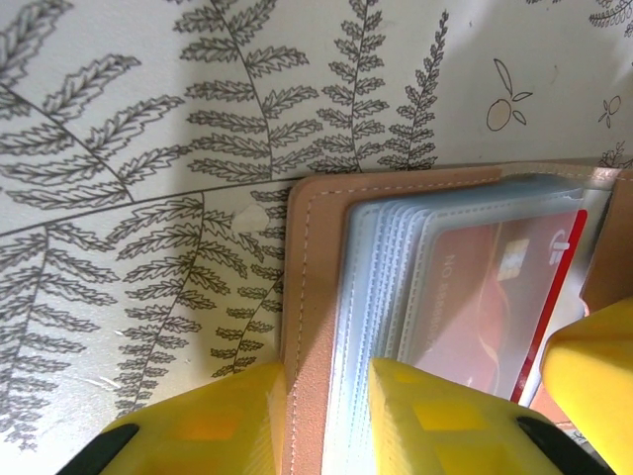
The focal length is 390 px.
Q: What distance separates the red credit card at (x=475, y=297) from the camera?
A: ~93mm.
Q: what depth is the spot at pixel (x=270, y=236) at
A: ~79mm.
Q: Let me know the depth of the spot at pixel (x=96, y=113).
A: ~57mm.
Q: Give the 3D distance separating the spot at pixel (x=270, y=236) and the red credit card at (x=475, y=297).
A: ~52mm.
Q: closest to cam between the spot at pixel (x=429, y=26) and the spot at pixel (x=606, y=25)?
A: The spot at pixel (x=429, y=26).
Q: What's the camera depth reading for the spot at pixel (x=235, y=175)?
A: ~71mm.
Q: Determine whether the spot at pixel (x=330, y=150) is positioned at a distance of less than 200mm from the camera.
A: Yes.
